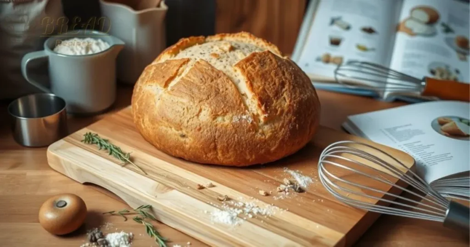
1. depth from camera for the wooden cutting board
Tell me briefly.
It's about 32.6 inches away.
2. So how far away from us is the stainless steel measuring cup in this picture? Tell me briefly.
I'd say 35.6 inches.
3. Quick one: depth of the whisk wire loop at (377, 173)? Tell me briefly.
The camera is 33.8 inches from the whisk wire loop at (377, 173).
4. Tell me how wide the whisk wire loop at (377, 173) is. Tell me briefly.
Roughly 2.6 inches.
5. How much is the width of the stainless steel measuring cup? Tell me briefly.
I'd put it at 2.7 inches.
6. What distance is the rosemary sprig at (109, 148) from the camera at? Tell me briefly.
Roughly 34.4 inches from the viewpoint.
